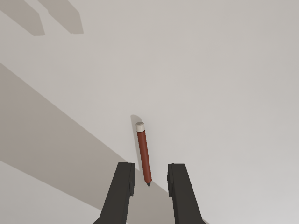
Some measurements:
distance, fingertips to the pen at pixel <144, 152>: 0.094m
